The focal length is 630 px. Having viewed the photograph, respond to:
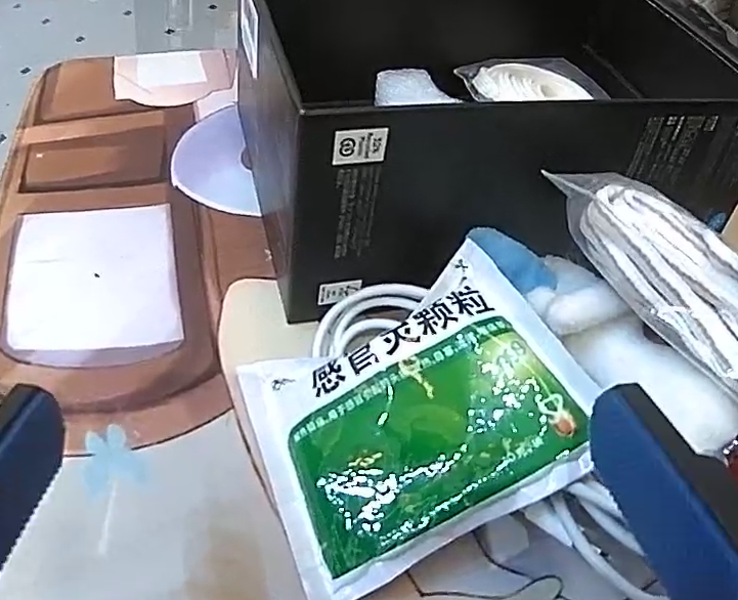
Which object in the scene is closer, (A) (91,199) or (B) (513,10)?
(A) (91,199)

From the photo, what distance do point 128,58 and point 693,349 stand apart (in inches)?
10.99

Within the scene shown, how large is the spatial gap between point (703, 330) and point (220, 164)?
181mm

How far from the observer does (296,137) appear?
0.453ft

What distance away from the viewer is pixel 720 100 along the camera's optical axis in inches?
6.66

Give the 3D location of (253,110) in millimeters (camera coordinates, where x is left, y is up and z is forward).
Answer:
(40, 65, 206)

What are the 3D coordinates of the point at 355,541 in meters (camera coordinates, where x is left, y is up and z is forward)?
(0.002, -0.055, 0.136)

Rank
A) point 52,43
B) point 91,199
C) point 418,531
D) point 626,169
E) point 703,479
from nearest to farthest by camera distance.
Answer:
point 703,479, point 418,531, point 626,169, point 91,199, point 52,43

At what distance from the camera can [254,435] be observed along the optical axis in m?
0.163

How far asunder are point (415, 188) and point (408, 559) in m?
0.091

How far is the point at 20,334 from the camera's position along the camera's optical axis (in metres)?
0.171

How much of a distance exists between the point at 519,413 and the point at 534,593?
50mm

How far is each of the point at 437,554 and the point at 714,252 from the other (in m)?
0.098

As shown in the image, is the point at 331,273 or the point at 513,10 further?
the point at 513,10

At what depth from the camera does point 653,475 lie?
0.296 ft

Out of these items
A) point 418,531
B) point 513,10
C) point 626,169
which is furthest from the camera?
point 513,10

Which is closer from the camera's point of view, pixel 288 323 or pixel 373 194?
pixel 373 194

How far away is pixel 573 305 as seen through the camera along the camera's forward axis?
153 mm

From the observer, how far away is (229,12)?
34.1 cm

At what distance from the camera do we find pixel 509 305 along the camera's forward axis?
0.504ft

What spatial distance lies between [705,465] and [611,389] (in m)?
0.026

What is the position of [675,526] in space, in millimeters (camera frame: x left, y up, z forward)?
(-45, -35, 82)

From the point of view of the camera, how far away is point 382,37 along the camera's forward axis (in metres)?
0.245
